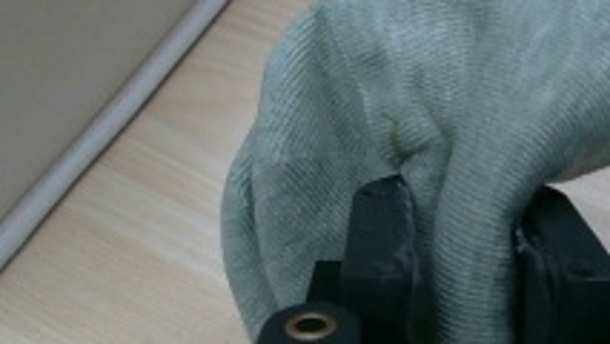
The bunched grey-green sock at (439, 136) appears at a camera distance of 10 centimetres.
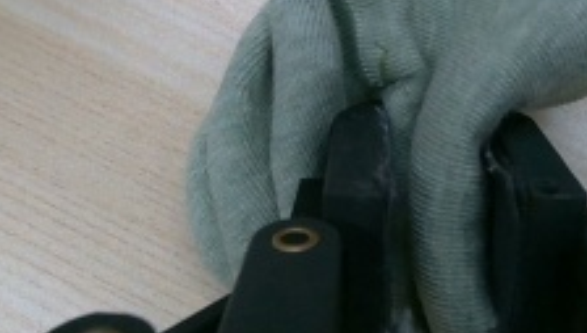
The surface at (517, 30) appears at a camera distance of 8 centimetres.
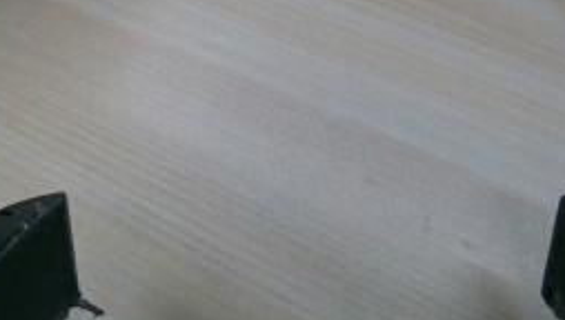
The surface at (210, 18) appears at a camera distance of 15 centimetres.
